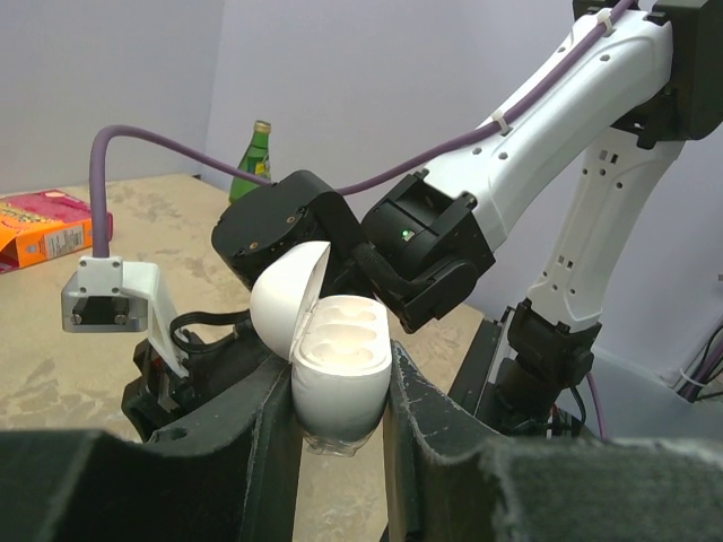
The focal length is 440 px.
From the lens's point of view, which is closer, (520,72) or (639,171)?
(639,171)

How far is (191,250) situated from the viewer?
0.67m

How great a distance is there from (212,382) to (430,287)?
0.14 meters

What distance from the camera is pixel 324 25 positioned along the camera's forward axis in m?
0.79

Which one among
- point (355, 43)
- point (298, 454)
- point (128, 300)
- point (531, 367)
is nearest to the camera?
point (298, 454)

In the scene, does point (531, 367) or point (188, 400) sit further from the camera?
point (531, 367)

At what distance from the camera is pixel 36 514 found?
0.097 ft

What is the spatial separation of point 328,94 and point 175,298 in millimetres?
493

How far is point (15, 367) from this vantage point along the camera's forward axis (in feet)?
1.27

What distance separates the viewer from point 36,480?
31 millimetres

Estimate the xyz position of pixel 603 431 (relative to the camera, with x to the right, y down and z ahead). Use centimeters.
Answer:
(29.2, 19.6, 54.2)

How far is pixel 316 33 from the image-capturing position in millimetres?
804

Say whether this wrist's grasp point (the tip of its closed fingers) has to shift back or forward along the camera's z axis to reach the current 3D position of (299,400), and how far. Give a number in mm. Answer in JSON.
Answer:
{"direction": "back", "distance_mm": 46}

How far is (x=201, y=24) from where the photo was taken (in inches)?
32.73

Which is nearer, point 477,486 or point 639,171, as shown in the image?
point 477,486

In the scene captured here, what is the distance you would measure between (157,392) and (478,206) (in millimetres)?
215

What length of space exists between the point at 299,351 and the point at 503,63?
0.73 meters

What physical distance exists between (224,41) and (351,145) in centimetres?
35.0

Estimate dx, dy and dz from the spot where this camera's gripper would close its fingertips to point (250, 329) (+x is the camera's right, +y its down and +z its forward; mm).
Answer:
(-65, 9, 123)

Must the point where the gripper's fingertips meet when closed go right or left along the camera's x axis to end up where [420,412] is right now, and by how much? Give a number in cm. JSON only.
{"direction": "right", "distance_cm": 1.8}

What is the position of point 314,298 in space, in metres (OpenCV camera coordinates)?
(-0.015, 0.007, 0.124)

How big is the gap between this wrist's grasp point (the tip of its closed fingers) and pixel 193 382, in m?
0.14

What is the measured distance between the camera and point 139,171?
855 millimetres

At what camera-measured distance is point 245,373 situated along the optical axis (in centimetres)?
25.2

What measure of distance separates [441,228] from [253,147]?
1.861ft

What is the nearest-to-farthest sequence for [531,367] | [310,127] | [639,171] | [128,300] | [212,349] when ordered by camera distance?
[128,300], [212,349], [639,171], [531,367], [310,127]

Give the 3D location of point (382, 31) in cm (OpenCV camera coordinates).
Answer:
(2.4, -42.1, 75.5)
